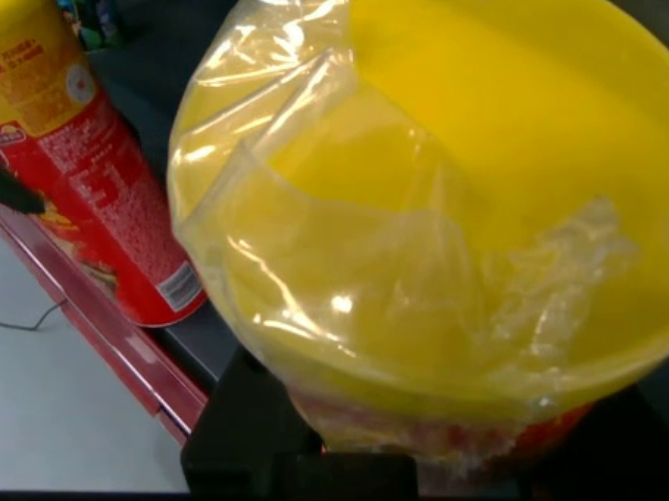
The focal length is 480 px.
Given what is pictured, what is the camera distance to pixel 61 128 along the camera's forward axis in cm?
18.8

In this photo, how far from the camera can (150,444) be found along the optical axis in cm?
114.6

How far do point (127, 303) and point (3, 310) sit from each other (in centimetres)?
136.8

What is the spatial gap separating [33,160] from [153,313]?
0.388 feet

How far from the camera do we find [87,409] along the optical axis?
47.73 inches

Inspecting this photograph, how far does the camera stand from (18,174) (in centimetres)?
19.4

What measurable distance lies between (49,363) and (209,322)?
3.911 ft

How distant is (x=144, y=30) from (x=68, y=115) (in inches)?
17.75

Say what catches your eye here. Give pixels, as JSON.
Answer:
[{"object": "lid", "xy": [485, 202]}]

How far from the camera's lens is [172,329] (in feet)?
1.06

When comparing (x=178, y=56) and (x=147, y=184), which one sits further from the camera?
(x=178, y=56)

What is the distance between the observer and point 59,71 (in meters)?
0.18

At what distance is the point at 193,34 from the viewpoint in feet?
1.86

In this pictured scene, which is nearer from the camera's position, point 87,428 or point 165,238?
point 165,238

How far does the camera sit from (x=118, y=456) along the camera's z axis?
3.752 feet

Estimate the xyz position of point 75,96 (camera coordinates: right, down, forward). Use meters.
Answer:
(-0.097, -0.058, 0.188)

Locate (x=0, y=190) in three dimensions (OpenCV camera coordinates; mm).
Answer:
(-129, -23, 195)

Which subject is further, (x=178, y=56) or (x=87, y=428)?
(x=87, y=428)
